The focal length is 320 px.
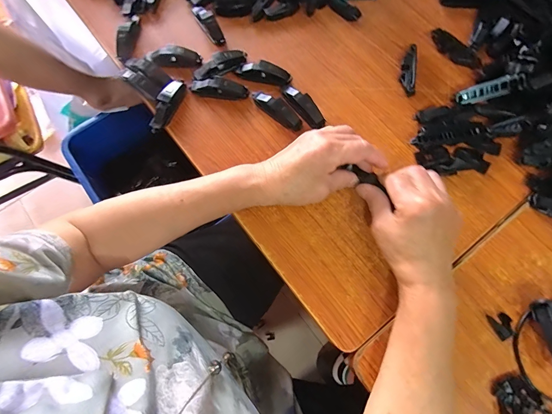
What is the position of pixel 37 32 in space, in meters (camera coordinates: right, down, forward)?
(-0.493, -0.360, 0.645)

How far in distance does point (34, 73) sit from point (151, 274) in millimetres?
444

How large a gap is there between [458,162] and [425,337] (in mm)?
206

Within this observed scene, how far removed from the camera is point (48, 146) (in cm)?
106.6

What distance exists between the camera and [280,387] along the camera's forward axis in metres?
0.443

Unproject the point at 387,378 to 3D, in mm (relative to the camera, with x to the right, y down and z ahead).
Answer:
(103, 159, 296)

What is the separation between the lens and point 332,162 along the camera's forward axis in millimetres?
328

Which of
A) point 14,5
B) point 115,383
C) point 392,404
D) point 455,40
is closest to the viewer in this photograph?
point 115,383

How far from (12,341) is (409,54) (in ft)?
1.671

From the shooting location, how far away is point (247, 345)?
1.391 feet

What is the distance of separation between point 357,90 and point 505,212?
0.239m

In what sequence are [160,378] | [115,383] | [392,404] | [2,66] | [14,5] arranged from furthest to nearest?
[14,5] → [2,66] → [392,404] → [160,378] → [115,383]

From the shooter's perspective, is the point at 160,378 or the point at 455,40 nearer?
the point at 160,378

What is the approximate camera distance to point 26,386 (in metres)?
0.170

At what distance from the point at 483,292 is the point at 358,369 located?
0.533ft

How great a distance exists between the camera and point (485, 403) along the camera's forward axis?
0.324 meters

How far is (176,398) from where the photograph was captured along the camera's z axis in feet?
0.749

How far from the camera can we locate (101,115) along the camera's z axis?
762 millimetres

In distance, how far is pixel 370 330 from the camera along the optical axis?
0.340 metres

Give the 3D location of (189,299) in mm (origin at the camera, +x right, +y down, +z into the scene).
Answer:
(-113, 120, 410)

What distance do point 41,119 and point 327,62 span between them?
108.9 cm

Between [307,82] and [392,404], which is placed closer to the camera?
[392,404]

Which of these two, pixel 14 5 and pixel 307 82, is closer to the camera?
pixel 307 82
